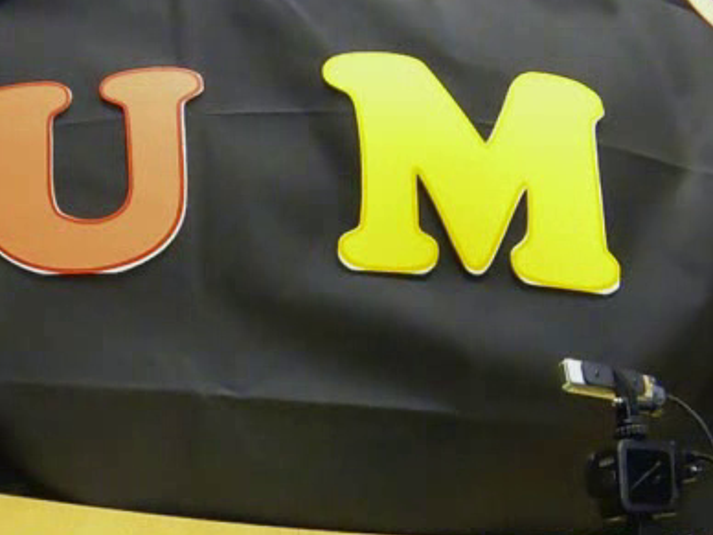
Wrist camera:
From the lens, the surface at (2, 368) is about 60 cm away.
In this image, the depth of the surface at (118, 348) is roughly 62 cm.
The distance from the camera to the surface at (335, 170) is 66 cm.
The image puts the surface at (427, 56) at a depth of 67 cm.
